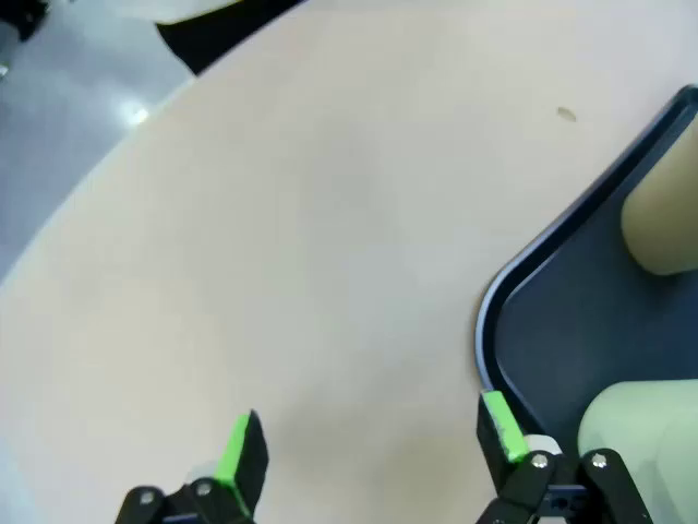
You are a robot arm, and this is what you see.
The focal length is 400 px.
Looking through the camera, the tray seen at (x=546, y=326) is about 221 mm away.
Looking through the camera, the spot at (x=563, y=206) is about 234 mm away.
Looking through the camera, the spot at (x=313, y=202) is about 265 mm away.
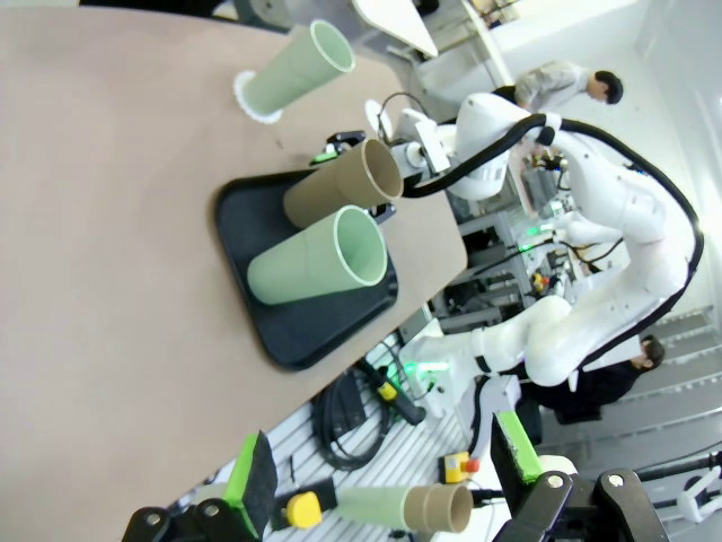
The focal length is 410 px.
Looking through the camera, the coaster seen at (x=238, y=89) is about 560 mm away.
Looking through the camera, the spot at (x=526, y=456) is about 99 mm away.
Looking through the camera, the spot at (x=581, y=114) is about 3570 mm away.
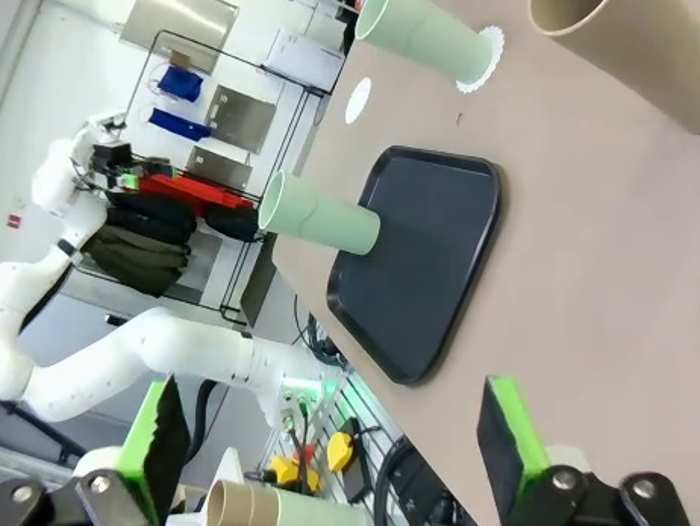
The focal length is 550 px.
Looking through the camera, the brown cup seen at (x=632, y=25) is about 260 mm away.
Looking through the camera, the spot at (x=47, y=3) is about 3560 mm away.
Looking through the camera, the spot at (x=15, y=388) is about 859 mm away.
